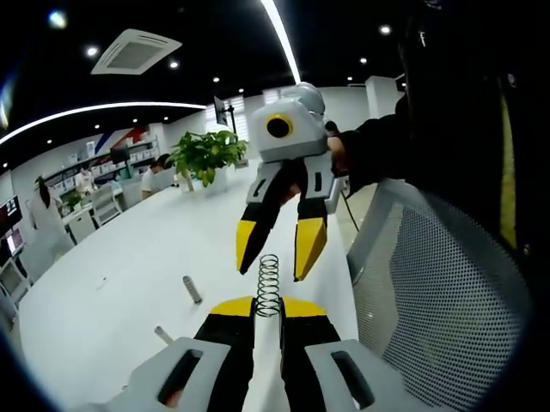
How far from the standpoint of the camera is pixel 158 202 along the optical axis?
94.6cm

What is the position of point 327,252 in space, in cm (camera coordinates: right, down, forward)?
(11.5, 8.1, 35.2)

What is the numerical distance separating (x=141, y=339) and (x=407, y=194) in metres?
0.47

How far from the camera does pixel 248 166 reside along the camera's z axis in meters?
1.55

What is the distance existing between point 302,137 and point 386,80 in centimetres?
457.6

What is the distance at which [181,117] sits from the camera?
572.3 centimetres

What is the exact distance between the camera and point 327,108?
453.1 centimetres

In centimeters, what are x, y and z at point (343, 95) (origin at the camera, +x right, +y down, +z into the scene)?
(214.5, -350.0, 427.3)

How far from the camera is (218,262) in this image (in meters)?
0.37

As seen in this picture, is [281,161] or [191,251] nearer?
[281,161]

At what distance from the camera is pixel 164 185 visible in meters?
1.39

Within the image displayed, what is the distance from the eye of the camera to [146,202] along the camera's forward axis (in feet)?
3.37

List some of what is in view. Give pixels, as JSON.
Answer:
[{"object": "spring", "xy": [267, 280]}]

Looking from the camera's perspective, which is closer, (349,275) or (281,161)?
(281,161)

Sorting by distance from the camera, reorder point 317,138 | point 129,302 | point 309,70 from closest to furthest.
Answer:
point 317,138 → point 129,302 → point 309,70

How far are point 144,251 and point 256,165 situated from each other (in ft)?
4.07

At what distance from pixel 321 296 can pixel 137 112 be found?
6.73 m

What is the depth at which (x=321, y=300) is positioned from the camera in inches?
9.71
